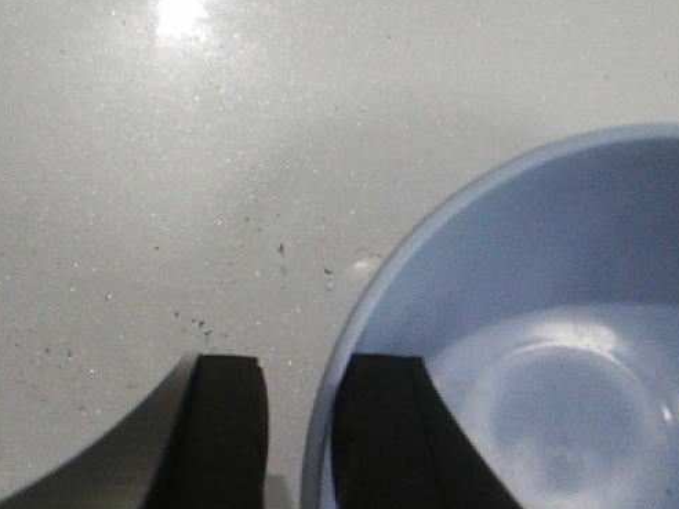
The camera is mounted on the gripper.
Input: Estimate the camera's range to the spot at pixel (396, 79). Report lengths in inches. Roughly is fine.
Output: Around 7 inches.
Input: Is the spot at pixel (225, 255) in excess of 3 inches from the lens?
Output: Yes.
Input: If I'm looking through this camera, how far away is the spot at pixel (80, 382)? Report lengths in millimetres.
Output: Around 164 millimetres.
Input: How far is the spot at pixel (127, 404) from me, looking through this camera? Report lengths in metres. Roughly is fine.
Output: Around 0.16 metres.
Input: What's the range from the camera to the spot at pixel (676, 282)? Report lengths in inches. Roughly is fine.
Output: Around 7 inches.
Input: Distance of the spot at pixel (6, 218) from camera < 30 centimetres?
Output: Yes.
